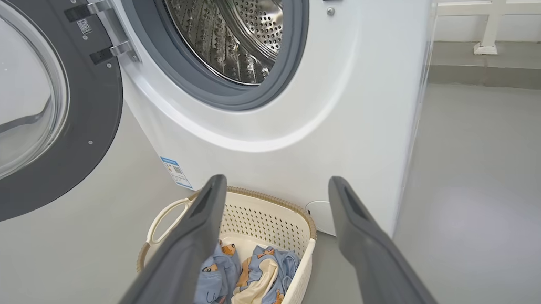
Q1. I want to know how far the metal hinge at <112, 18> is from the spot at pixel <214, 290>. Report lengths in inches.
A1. 18.9

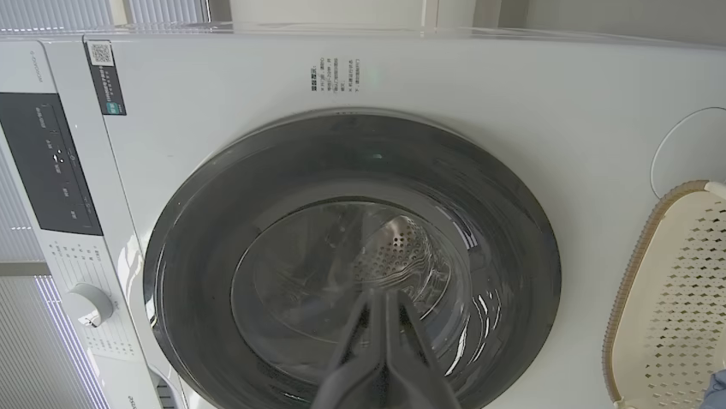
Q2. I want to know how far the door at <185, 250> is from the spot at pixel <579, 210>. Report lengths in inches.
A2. 16.5

